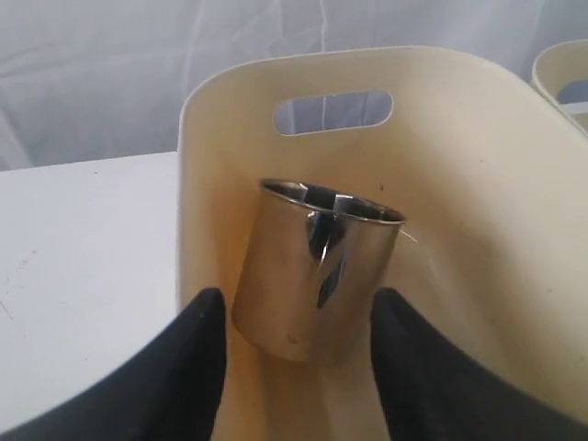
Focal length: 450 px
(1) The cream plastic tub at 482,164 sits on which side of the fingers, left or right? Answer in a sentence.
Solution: In this image, the cream plastic tub at 482,164 sits on the gripper's right.
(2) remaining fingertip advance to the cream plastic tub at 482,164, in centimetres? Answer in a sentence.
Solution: Looking down the gripper's axis, the fingertips are behind the cream plastic tub at 482,164 by 15.7 centimetres.
